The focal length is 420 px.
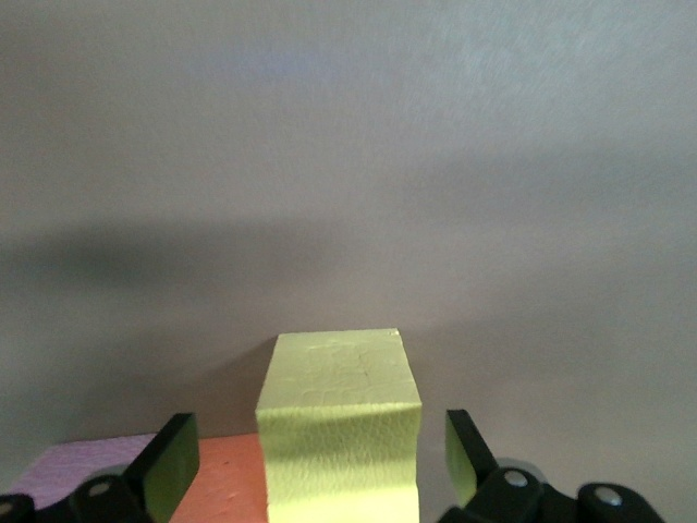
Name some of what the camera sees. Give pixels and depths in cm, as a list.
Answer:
- yellow-green block [339,424]: 14.4 cm

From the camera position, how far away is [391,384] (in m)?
0.156

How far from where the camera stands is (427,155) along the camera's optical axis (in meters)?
0.184

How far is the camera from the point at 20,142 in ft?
0.584

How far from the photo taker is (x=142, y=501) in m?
0.111

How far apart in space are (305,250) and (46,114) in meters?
0.122

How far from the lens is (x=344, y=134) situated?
180 millimetres

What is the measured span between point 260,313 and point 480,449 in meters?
0.117

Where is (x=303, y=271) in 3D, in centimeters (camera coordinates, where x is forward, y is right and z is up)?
(19.4, -2.2, -0.4)

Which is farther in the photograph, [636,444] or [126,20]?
[636,444]

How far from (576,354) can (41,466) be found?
27.9 cm

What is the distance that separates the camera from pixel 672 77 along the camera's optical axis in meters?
0.180

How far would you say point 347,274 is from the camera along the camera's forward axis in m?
0.196

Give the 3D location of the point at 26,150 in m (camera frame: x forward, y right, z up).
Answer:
(0.179, -0.139, 0.048)

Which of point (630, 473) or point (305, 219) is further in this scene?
point (630, 473)

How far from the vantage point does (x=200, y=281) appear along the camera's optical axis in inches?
7.68

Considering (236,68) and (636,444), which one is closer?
(236,68)

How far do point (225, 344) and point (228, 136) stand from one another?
9.7 centimetres
